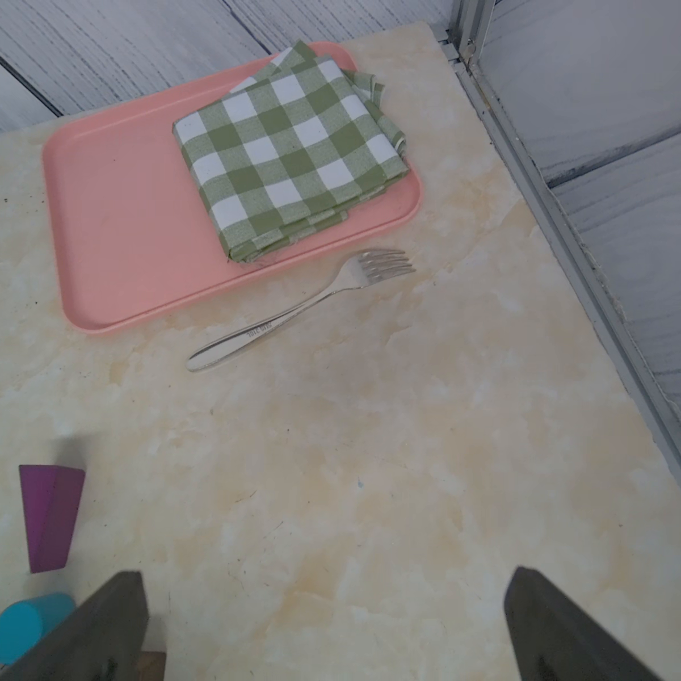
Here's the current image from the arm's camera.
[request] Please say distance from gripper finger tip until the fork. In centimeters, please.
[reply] ~24.1 cm
